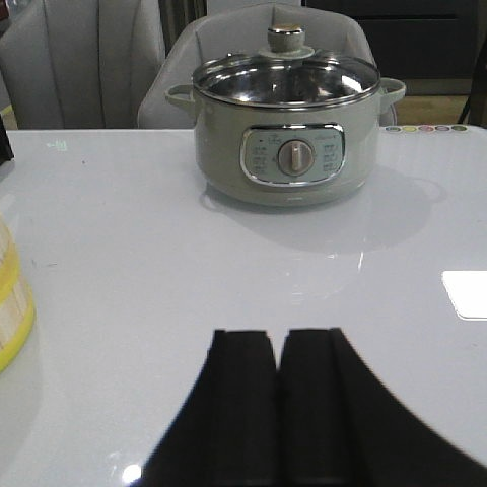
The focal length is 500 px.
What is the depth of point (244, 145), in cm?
56.8
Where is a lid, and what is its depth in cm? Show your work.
Position in the image: (290, 76)
Edges: (200, 66), (374, 66)
Span in the image = 374 − 200 = 174 px
Physical span ≈ 22.7 cm
Distance from the camera = focal length × physical span / span in the image = 500 × 22.7 / 174 = 65.2 cm
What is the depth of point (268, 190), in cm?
58.9
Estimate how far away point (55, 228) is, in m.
0.60
